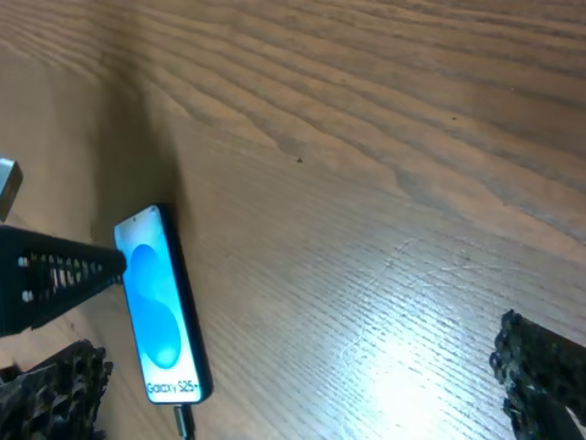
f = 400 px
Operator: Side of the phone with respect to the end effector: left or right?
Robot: left
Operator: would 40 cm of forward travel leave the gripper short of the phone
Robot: no
